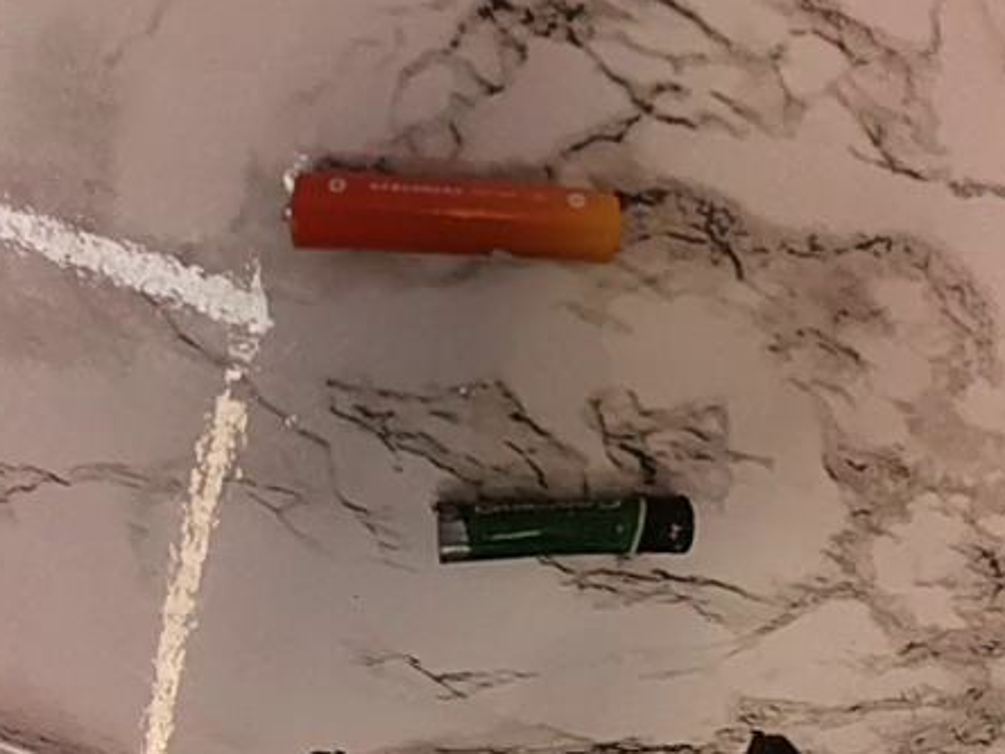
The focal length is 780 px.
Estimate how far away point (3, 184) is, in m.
0.093
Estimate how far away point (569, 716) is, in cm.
15.8
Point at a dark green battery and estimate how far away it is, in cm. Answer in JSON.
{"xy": [610, 526], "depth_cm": 12.4}
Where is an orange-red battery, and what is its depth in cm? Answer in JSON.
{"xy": [379, 213], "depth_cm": 9.5}
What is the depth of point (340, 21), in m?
0.092
